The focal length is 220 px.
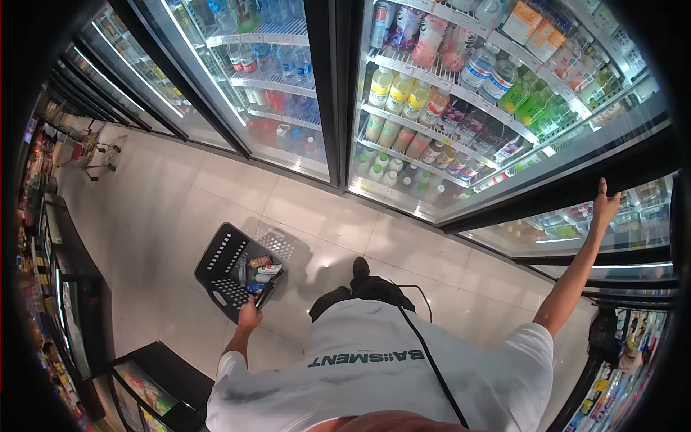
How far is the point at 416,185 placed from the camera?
1.232 m

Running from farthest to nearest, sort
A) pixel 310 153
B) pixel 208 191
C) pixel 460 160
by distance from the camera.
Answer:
pixel 208 191 > pixel 310 153 > pixel 460 160

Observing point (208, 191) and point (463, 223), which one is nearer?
point (463, 223)

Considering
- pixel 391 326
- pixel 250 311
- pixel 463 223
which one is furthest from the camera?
pixel 463 223

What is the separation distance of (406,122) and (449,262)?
1232 millimetres

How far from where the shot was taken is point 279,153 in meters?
1.227

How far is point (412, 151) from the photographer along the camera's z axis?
3.238 ft

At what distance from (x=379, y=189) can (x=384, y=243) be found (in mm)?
442

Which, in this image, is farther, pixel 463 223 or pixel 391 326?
pixel 463 223

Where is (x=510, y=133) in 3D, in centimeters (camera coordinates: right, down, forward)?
(56.6, -31.9, 58.3)

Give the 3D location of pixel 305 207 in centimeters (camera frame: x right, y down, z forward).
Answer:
(-33.4, -12.1, 161.9)

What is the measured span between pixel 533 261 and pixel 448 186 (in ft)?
3.269

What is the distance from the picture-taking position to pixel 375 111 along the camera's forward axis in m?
0.751

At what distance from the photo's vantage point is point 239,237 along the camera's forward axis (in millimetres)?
1310

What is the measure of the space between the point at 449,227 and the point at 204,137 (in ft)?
6.095

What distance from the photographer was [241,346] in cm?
52.8

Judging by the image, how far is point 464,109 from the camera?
0.599 m

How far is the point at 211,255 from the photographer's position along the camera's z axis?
110.3 cm

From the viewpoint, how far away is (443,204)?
1191 millimetres

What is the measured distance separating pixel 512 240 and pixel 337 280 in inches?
49.80

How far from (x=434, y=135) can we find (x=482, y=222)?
46.5 centimetres

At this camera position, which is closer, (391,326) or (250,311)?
(391,326)

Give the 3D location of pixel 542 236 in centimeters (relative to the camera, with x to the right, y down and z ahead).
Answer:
(135.1, 8.7, 112.0)
